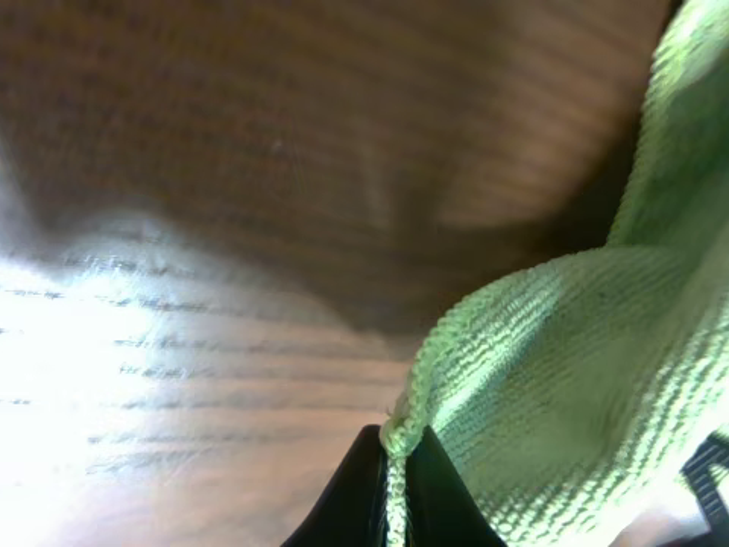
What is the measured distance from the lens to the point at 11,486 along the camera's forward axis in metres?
0.098

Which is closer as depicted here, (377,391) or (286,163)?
(286,163)

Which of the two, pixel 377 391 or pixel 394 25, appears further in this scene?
pixel 377 391

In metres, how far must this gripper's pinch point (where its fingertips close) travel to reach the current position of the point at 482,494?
0.029

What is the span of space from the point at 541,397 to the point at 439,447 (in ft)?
0.140

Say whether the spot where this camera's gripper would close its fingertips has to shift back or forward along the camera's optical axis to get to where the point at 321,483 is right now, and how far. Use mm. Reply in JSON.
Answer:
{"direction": "forward", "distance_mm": 44}

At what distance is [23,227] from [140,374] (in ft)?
0.113

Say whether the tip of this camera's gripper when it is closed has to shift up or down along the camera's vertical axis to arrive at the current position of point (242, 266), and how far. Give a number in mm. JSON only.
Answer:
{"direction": "up", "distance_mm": 35}

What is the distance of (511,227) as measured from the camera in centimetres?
10.5

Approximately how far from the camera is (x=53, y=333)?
3.22 inches

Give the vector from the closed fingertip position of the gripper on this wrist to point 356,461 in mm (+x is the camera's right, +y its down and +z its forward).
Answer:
(-6, -5, -19)

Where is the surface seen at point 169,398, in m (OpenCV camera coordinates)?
(-0.038, 0.025, 0.099)

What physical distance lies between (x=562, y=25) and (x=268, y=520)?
0.461 feet

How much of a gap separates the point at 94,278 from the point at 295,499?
0.090m

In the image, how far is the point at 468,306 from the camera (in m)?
0.105

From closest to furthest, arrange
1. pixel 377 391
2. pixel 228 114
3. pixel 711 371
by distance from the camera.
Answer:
pixel 228 114
pixel 711 371
pixel 377 391

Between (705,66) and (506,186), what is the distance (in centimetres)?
4.7

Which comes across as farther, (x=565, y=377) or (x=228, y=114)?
(x=565, y=377)

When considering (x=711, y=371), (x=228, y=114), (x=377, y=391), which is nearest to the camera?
(x=228, y=114)

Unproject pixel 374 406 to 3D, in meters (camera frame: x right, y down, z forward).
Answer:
(0.003, 0.034, 0.126)

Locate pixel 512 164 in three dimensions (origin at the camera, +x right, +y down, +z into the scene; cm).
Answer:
(2.9, -2.1, 9.5)

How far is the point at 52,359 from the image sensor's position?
85mm

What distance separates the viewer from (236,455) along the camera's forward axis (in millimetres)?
117

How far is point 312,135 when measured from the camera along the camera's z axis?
0.253 feet

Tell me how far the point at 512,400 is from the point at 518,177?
0.170ft

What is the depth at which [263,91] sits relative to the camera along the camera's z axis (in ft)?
0.232

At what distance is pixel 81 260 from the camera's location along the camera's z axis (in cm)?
7.6
